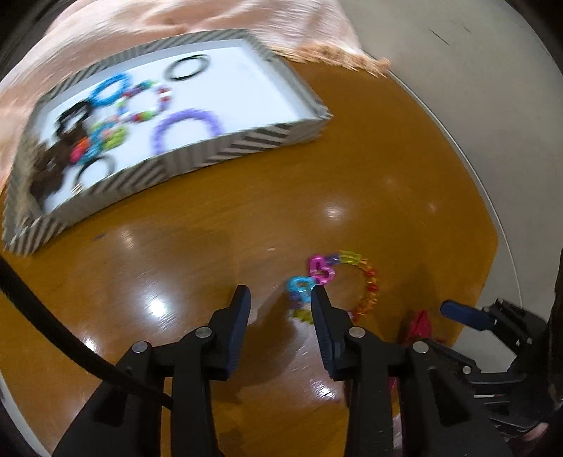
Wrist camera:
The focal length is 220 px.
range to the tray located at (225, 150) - 143 mm
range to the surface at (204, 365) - 62 mm
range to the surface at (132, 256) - 128 mm
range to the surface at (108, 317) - 110 mm
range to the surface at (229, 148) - 143 mm
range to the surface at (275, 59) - 191 mm
